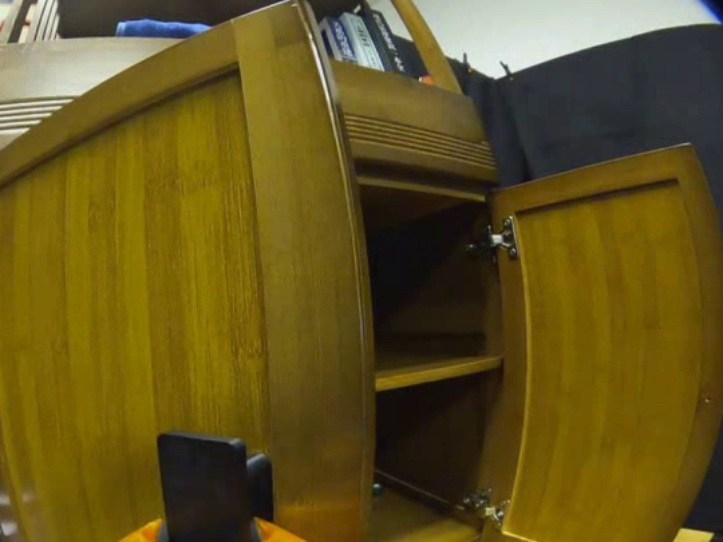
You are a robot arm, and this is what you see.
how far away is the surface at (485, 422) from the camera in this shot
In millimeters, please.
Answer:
509 mm.
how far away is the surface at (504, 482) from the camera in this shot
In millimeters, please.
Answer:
461 mm.
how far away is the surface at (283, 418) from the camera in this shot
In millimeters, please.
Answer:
128 mm.
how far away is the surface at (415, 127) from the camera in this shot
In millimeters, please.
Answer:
444 mm.
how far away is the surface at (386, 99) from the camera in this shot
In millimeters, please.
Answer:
434 mm.
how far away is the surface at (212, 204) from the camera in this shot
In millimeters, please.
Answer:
144 mm.
